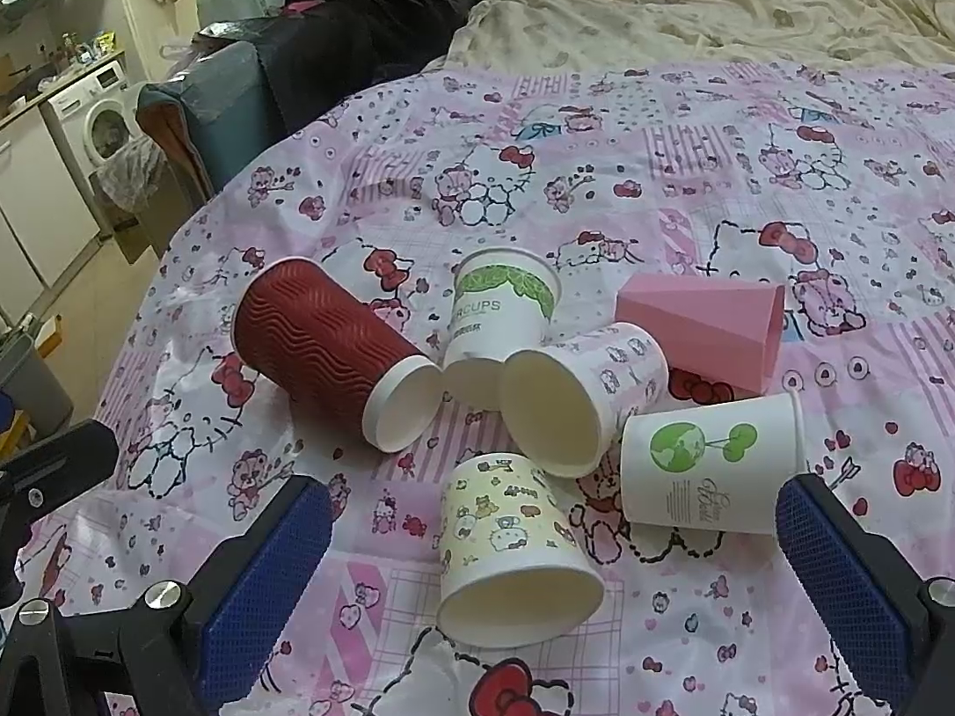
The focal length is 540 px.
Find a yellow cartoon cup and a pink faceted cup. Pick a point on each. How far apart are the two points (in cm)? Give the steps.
Yellow cartoon cup: pixel (513, 549), depth ≈ 19.2 cm
Pink faceted cup: pixel (707, 331), depth ≈ 28.8 cm
Difference in the image plane ≈ 12.8 cm
Depth difference = 28.8 − 19.2 = 9.6 cm
Distance = √(difference in the image plane² + depth difference²) = √(12.8² + 9.6²) = 16.0 cm
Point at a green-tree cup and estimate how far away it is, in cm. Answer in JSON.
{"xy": [711, 466], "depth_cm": 21.6}
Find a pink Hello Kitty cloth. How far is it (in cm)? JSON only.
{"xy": [927, 357], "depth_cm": 28.6}
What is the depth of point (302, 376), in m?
0.288
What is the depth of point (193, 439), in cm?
31.2
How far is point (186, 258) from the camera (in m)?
0.465
